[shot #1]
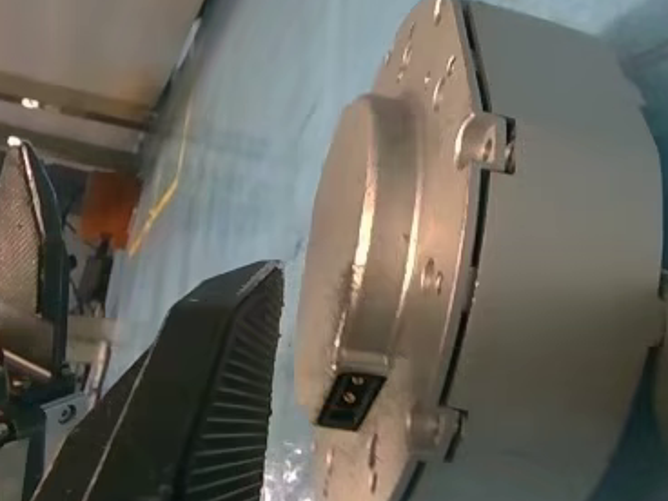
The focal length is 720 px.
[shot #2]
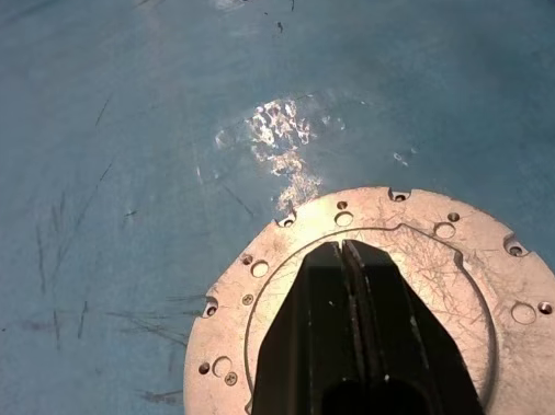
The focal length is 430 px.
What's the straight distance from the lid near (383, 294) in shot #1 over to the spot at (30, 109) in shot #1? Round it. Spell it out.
one hundred four centimetres
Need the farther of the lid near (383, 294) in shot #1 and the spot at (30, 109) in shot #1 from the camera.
the spot at (30, 109) in shot #1
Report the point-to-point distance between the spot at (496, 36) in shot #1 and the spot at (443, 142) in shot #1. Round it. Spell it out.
two centimetres
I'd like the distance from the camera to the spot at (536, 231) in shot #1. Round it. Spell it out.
nine centimetres
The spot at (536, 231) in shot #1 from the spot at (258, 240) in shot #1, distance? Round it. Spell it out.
thirty-one centimetres
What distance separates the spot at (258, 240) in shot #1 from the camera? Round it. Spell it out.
thirty-nine centimetres
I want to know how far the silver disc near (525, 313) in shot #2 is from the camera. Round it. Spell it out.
eleven centimetres
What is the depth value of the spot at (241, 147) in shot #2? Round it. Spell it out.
twenty-one centimetres
